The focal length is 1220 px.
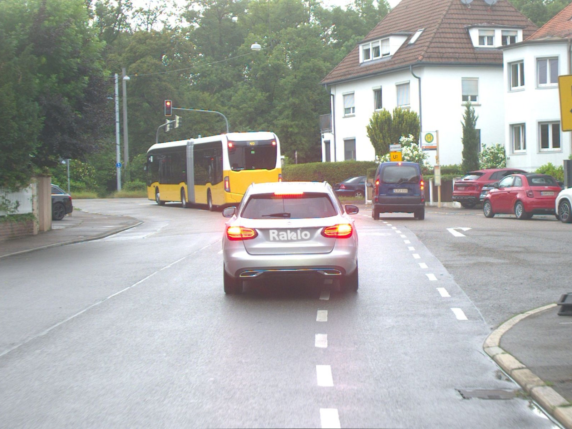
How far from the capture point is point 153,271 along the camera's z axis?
2101 centimetres

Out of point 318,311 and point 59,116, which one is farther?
point 59,116

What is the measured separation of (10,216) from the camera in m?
33.6

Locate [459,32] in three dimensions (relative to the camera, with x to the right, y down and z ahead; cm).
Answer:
(985, -1027, 6933)

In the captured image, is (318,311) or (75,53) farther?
(75,53)

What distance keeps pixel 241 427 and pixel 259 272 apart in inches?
268

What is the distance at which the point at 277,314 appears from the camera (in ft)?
47.6

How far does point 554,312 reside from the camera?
14.5 meters

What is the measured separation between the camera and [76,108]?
3599 centimetres

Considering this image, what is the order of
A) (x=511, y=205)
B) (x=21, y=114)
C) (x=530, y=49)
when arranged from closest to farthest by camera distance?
(x=21, y=114) → (x=511, y=205) → (x=530, y=49)

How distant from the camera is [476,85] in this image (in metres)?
69.0

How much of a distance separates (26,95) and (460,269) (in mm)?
16650

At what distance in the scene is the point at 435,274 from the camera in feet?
62.9

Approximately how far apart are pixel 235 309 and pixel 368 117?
6168cm

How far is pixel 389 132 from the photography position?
61319 mm

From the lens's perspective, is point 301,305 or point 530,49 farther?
point 530,49

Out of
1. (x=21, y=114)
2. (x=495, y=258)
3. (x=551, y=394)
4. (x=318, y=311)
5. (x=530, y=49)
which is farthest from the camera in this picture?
(x=530, y=49)

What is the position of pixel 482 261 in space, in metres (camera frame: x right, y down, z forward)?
(3.40, 0.82, 21.17)

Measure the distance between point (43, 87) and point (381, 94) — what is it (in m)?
42.8

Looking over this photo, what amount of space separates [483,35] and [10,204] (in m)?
41.5

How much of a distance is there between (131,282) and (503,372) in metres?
9.51

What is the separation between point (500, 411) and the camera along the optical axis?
8700mm

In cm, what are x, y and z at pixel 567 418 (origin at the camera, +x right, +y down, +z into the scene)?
(187, 135, 812)
